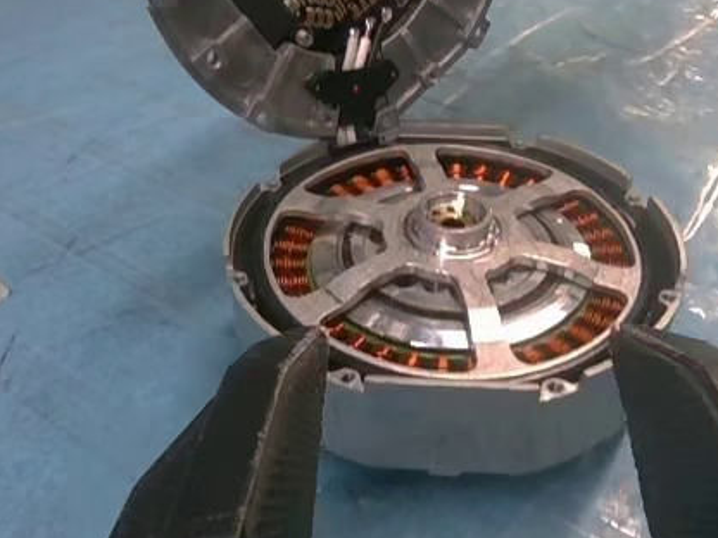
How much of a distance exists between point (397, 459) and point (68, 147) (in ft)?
0.587

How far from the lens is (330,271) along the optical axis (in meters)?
0.139

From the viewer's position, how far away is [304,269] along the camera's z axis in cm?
14.0

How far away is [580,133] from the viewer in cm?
24.5

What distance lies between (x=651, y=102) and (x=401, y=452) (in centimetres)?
20.3

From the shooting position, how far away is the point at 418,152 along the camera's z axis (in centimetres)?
16.8

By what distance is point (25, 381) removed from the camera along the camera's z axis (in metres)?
0.158

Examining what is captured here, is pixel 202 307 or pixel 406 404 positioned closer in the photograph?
pixel 406 404

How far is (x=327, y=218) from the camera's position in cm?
15.1

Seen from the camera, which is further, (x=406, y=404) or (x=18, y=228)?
(x=18, y=228)

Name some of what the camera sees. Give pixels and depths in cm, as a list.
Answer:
- lid (318,4): 15.9 cm
- motor housing (453,295): 13.3 cm

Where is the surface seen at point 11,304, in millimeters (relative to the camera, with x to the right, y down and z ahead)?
(-90, 9, 180)

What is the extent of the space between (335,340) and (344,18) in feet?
0.269

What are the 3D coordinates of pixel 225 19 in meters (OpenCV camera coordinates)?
(-0.028, -0.053, 0.151)

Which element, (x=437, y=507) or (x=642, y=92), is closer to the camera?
(x=437, y=507)

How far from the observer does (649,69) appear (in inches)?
11.22

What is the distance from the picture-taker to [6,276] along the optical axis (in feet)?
0.620
